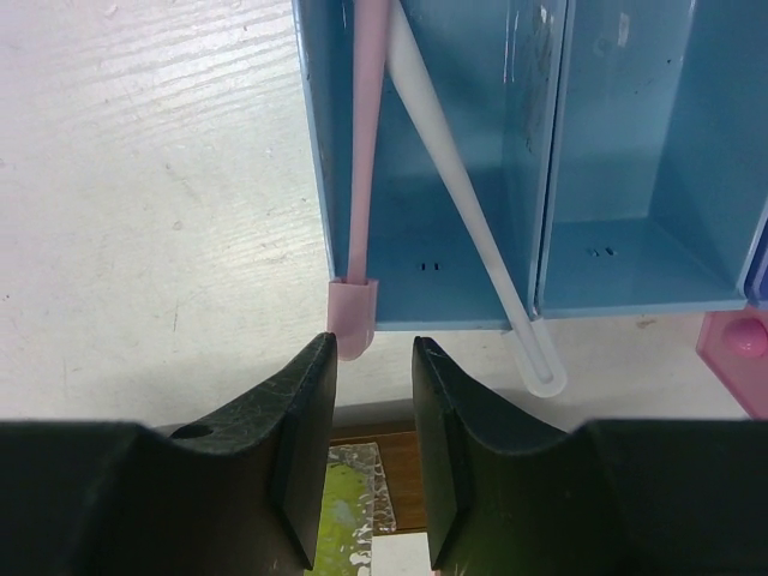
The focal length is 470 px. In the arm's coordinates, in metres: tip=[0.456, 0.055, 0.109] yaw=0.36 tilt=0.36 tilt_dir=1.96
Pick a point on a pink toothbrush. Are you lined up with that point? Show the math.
Pink toothbrush: at (353, 293)
Spot straight below the gripper: (373, 325)
Error right in the picture ≈ -0.007 m
Error up in the picture ≈ 0.013 m
Picture right, in the arm's axes = (cos(yaw), sin(yaw)) = (cos(0.36), sin(0.36)) = (0.936, 0.352)
Picture up, in the arm's axes = (-sin(yaw), cos(yaw)) = (-0.352, 0.936)
Move = error right × picture right + error up × picture up = -0.007 × (0.936, 0.352) + 0.013 × (-0.352, 0.936) = (-0.011, 0.010) m
Target = tip + move = (0.456, 0.055) + (-0.011, 0.010) = (0.445, 0.065) m
Length of the move = √((-0.011)² + 0.010²) = 0.015 m
Lined up (within 0.02 m)? 0.015 < 0.02, so yes
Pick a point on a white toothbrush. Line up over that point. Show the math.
White toothbrush: at (540, 366)
Spot straight below the gripper: (373, 325)
Error right in the picture ≈ 0.058 m
Error up in the picture ≈ -0.014 m
Picture right, in the arm's axes = (cos(yaw), sin(yaw)) = (cos(0.36), sin(0.36)) = (0.936, 0.352)
Picture up, in the arm's axes = (-sin(yaw), cos(yaw)) = (-0.352, 0.936)
Move = error right × picture right + error up × picture up = 0.058 × (0.936, 0.352) + (-0.014) × (-0.352, 0.936) = (0.059, 0.007) m
Target = tip + move = (0.456, 0.055) + (0.059, 0.007) = (0.515, 0.062) m
Length of the move = √(0.059² + 0.007²) = 0.059 m
Lined up to begin with (within 0.02 m)? 0.059 ≥ 0.02, so no
